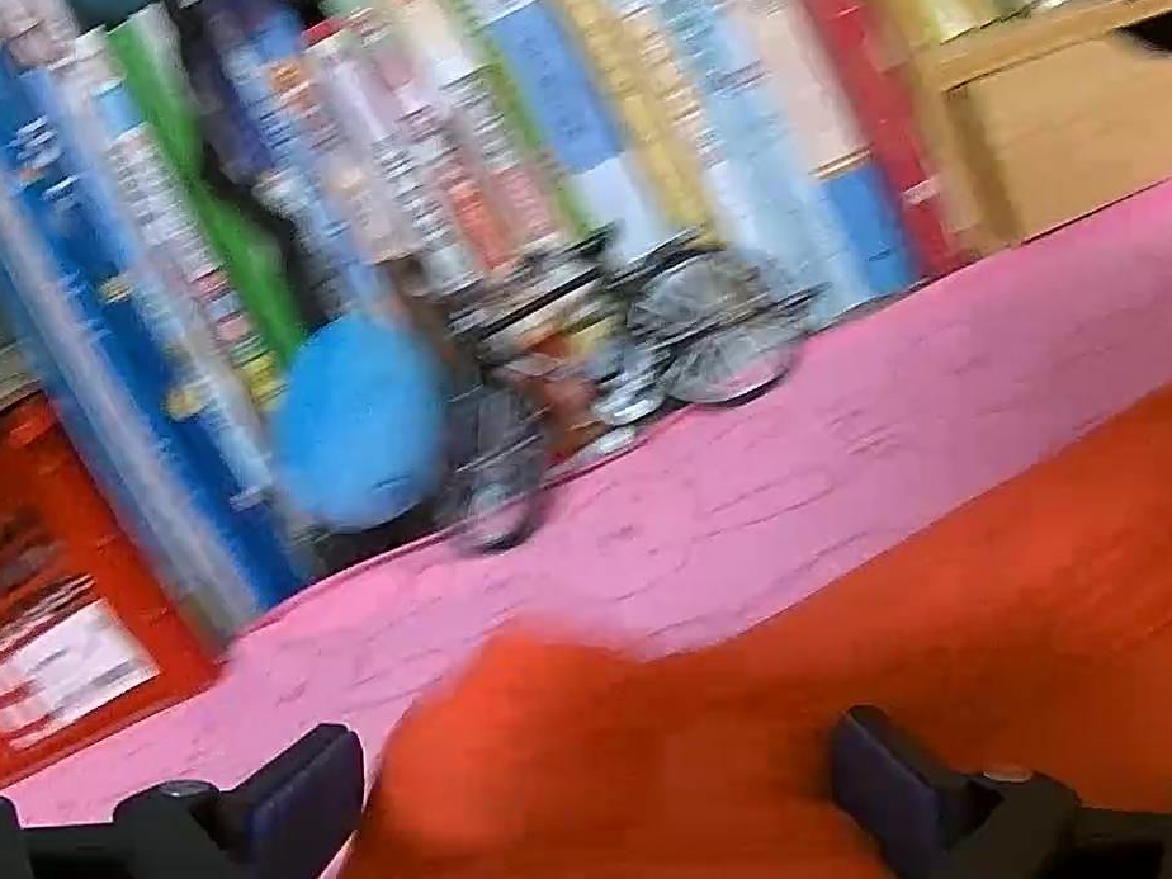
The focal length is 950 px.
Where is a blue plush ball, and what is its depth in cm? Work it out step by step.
Location: (362, 405)
Endpoints: (359, 316), (359, 530)
Size in the image = 530 - 316 = 214 px
Real size ≈ 7.7 cm
Depth = focal length × real size / size in the image = 950 × 7.7 / 214 = 34.2 cm
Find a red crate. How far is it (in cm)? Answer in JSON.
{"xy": [3, 629], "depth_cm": 35.5}
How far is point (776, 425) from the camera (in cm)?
32.7
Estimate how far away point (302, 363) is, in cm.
32.8
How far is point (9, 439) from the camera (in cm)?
31.2
